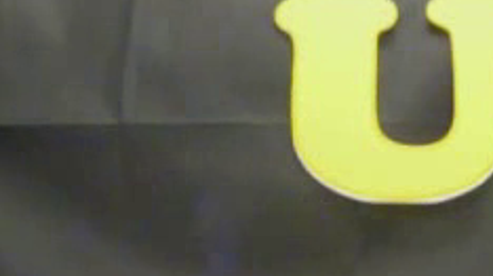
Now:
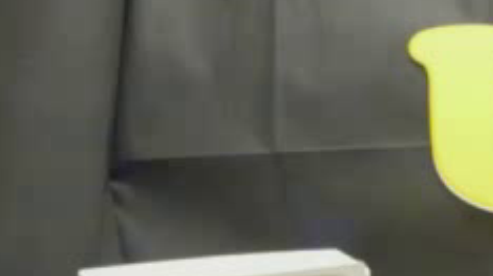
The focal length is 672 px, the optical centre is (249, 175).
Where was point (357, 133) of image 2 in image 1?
[213, 106]
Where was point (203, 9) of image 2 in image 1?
out of view
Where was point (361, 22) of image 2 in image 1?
out of view
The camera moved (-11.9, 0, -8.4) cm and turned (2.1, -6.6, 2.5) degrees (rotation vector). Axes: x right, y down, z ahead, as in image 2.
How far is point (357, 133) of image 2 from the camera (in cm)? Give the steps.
In image 1: (213, 106)
Lens distortion: too large to triangulate
Estimated depth: about 104.9 cm
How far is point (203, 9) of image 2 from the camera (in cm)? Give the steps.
In image 1: out of view, so can't triangulate
Estimated depth: about 120.5 cm
